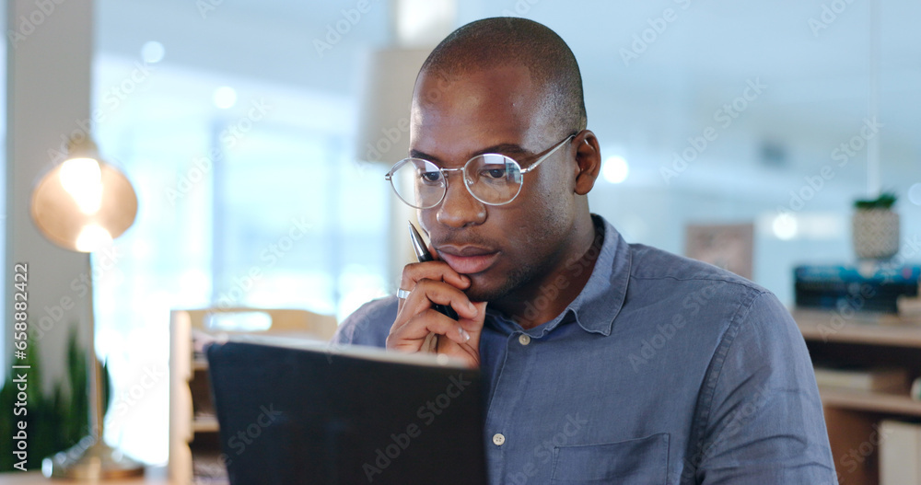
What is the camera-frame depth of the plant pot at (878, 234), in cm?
260.7
